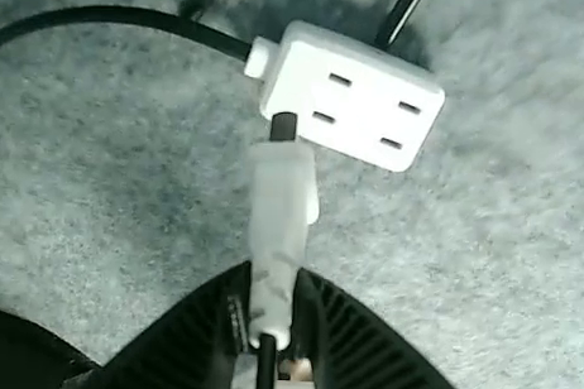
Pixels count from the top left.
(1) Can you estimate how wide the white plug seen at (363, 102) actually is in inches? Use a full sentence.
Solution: A gripper closing on the white plug seen at (363, 102) needs an opening of about 1.2 inches.
